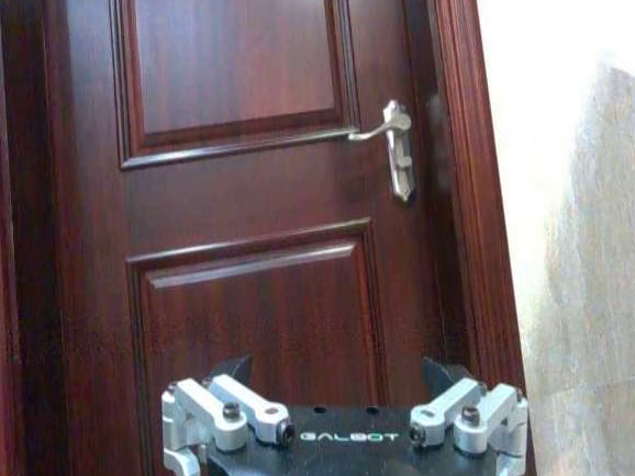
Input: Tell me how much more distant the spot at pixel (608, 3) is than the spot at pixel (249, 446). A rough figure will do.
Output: Roughly 49 centimeters.
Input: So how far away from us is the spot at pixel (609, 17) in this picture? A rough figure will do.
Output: Roughly 62 centimeters.
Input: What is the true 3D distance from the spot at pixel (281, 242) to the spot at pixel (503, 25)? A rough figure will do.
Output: Roughly 47 centimeters.
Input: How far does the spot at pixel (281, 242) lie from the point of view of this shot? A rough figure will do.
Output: Roughly 65 centimeters.
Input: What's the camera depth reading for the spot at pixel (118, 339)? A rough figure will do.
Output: Roughly 62 centimeters.
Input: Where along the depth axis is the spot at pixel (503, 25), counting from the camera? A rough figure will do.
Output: Roughly 61 centimeters.
